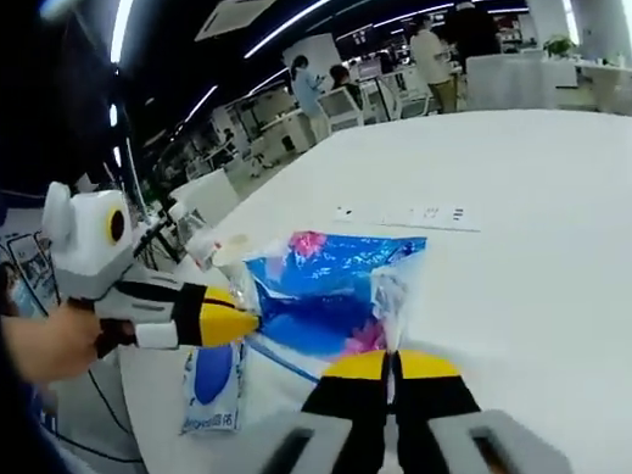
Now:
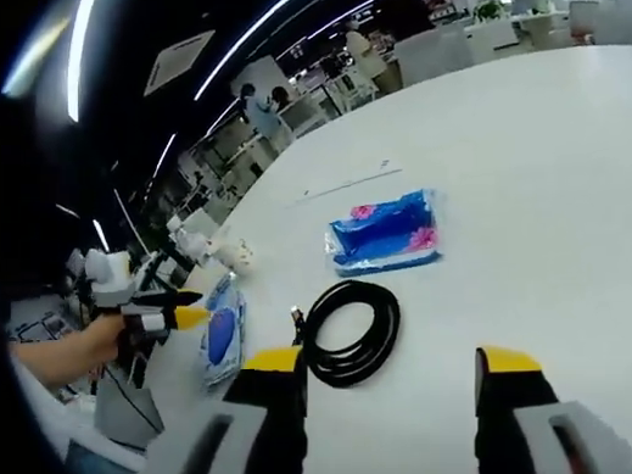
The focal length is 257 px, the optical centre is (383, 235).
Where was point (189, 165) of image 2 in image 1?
[223, 119]
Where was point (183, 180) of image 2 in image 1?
[213, 133]
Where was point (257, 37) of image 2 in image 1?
[322, 12]
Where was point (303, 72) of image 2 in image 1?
[358, 59]
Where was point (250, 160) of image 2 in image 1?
[284, 132]
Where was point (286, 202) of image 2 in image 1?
[320, 214]
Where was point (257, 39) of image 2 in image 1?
[321, 14]
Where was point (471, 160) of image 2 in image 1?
[569, 256]
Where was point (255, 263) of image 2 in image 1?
hidden
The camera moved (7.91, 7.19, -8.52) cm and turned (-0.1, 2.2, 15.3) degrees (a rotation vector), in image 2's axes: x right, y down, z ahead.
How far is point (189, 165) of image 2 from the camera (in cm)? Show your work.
Same point in image 1: (223, 119)
Lens distortion: too large to triangulate
Depth ≈ 410.3 cm
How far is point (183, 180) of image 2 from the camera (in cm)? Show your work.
Same point in image 1: (213, 133)
Lens distortion: too large to triangulate
Depth ≈ 408.5 cm
